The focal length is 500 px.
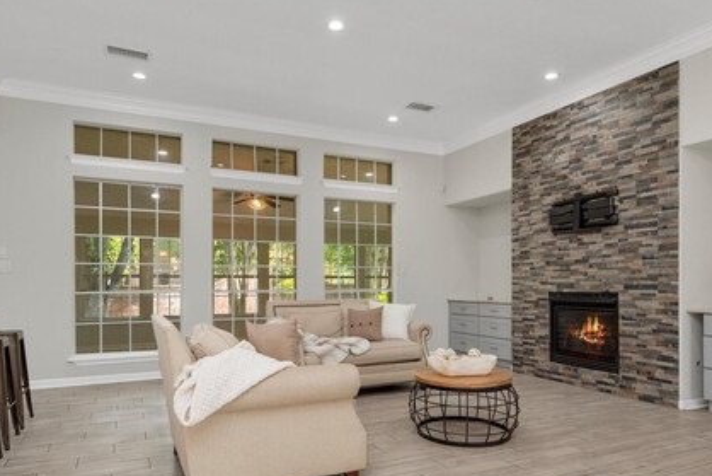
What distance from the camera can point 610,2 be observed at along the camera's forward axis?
13.1 feet

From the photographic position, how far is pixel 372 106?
621 cm

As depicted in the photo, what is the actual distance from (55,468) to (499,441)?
113 inches

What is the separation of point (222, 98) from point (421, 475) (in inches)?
184

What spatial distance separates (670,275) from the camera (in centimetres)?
448

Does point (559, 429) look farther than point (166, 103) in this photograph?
No

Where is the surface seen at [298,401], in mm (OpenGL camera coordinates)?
(-293, -848, -2523)

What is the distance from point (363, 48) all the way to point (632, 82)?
2610 millimetres

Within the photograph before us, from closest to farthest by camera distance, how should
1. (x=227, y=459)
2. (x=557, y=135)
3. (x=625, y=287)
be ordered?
(x=227, y=459)
(x=625, y=287)
(x=557, y=135)

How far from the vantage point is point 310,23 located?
431 centimetres

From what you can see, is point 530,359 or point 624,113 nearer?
point 624,113

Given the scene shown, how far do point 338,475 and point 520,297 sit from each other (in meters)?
4.05

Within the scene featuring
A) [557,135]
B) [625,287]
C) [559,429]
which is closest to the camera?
[559,429]

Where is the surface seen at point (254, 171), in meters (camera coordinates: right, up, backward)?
(-1.30, 0.83, -6.61)

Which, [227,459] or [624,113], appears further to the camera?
[624,113]

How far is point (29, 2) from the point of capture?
4.00 m

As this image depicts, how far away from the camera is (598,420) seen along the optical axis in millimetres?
3958

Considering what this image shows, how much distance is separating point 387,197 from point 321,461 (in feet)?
17.0

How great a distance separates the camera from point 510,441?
342cm

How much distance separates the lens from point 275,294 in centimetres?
666

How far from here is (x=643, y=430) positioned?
3.67 meters

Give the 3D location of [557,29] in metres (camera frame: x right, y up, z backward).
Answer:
(1.71, 1.73, -4.42)

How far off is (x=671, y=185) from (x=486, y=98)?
226cm
